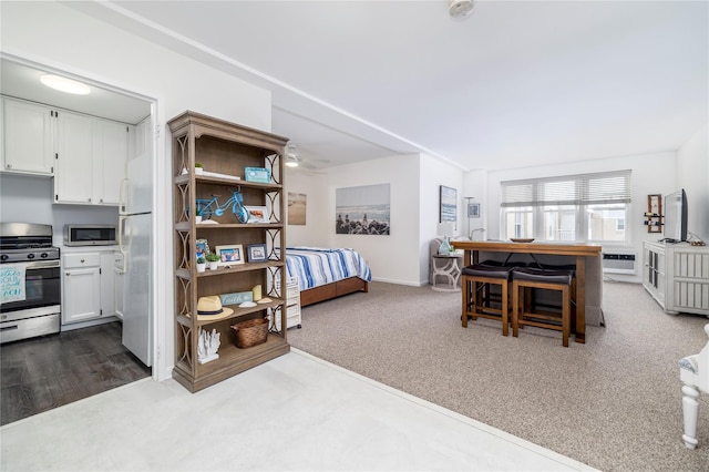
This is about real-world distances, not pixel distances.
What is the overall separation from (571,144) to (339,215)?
4.42 metres

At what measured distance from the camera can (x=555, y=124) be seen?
422 centimetres

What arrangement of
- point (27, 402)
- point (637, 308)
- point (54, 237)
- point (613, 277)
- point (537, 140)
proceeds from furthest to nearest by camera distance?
point (613, 277) → point (537, 140) → point (637, 308) → point (54, 237) → point (27, 402)

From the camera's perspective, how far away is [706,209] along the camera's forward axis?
4160mm

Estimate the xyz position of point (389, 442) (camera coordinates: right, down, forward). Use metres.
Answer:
(0.18, 1.07, 1.62)

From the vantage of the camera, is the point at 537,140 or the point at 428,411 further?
the point at 537,140

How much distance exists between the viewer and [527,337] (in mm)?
3109

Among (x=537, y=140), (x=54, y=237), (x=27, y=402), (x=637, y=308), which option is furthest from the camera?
(x=537, y=140)

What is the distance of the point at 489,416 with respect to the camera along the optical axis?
1826 mm

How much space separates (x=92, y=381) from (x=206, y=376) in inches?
35.9

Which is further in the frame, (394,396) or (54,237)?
(54,237)

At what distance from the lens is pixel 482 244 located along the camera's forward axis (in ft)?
11.2

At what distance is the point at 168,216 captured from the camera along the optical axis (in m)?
2.33

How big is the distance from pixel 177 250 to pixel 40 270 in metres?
2.03

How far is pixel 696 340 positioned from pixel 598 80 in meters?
2.66

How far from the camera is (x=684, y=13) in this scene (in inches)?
80.7

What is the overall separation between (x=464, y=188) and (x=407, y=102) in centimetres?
450

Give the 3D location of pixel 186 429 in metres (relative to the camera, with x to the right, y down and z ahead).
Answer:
(-0.93, 1.07, 1.72)

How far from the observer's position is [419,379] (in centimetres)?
227

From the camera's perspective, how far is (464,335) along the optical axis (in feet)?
10.4

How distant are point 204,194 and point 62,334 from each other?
244 cm

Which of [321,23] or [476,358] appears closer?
[321,23]

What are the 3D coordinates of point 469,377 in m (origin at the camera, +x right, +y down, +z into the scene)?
(0.85, 1.04, 2.29)
